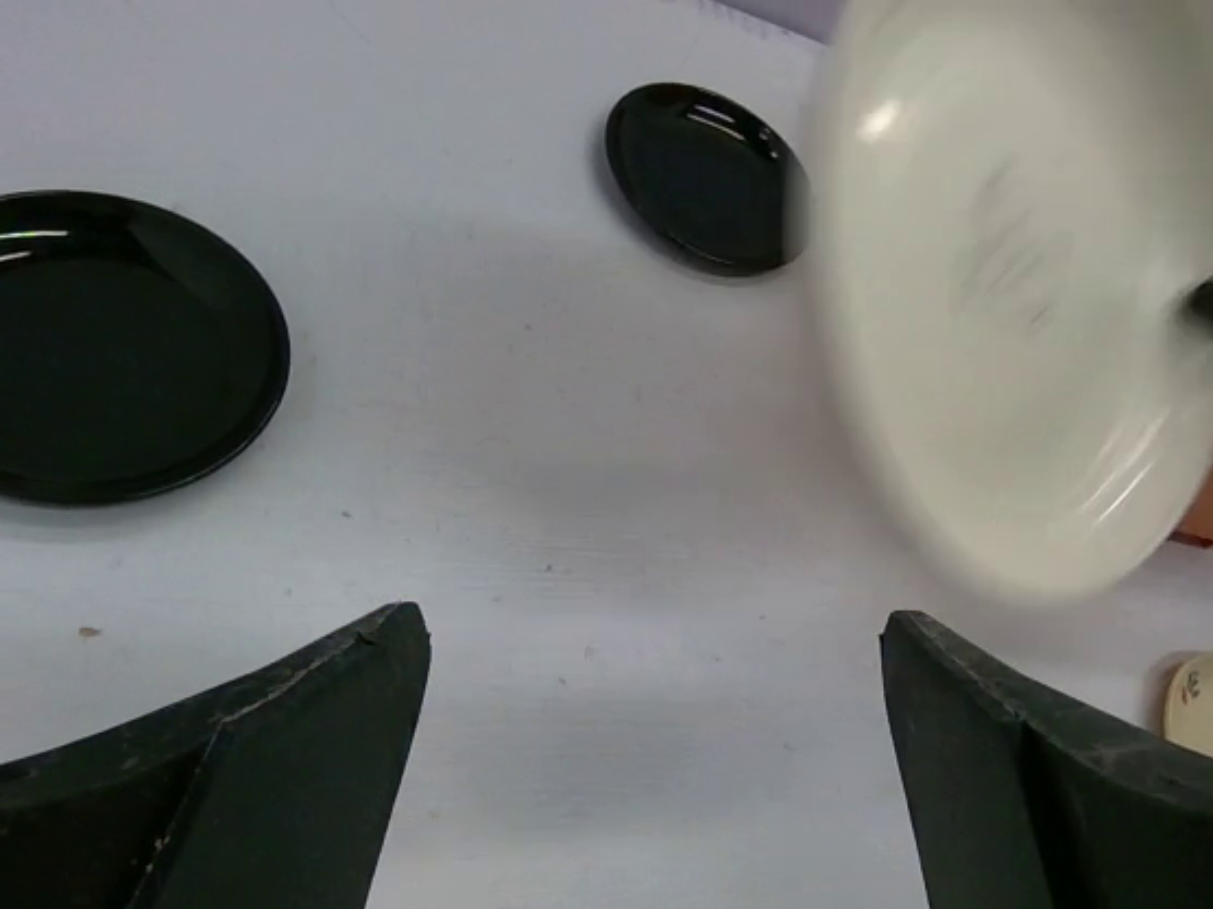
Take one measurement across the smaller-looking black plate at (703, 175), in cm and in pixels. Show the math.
True size ~ 14.6 cm
Edges: (617, 102), (796, 251)
Apparent size = sqrt((796 - 617)**2 + (251 - 102)**2) = 233 px
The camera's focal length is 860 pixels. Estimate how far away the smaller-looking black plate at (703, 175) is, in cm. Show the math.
Distance = focal length * true size / apparent size = 860 * 14.6 / 233 = 53.9 cm
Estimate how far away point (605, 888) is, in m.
0.363
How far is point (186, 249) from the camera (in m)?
0.381
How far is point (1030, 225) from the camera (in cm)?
26.6
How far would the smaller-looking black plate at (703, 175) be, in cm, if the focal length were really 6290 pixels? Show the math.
Distance = focal length * true size / apparent size = 6290 * 14.6 / 233 = 394.1 cm
